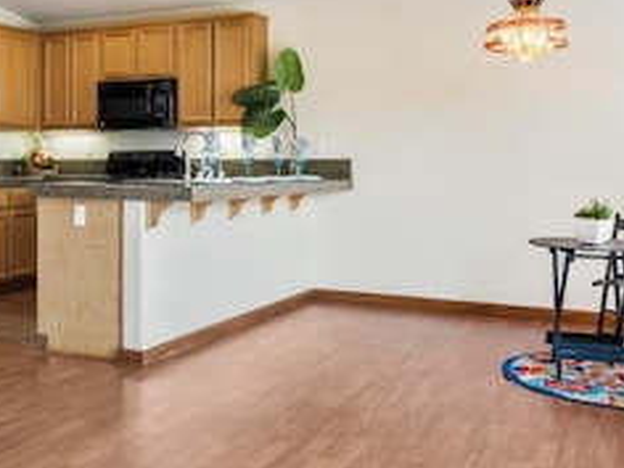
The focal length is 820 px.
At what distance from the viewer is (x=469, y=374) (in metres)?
4.76

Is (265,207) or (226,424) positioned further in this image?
(265,207)

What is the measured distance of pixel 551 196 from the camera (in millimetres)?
6353

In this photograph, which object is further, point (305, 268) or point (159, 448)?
point (305, 268)

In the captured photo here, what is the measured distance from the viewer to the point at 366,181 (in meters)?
6.80

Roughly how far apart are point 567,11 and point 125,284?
380 cm

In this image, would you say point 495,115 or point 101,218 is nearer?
point 101,218

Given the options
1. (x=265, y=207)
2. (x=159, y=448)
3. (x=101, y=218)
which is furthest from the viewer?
(x=265, y=207)

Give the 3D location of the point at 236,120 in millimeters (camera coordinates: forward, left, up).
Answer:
(6887, 657, 965)

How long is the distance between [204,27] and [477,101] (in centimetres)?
229

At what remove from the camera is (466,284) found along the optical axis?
6.58 m

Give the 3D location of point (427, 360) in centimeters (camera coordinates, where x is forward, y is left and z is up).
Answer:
(503, -61, -71)

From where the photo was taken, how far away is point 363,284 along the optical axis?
6887 millimetres

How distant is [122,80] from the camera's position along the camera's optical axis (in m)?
7.08

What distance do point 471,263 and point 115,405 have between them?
3.52 metres

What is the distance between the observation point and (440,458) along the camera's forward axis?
3397mm

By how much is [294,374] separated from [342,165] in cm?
265

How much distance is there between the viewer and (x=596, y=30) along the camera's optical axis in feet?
20.1

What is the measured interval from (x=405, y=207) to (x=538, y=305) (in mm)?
1154

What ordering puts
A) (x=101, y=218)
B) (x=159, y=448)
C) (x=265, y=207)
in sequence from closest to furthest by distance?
(x=159, y=448), (x=101, y=218), (x=265, y=207)

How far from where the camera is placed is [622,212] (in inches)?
244

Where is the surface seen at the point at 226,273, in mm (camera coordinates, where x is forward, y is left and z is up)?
(5433, 589, -253)

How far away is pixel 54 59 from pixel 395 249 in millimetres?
3610
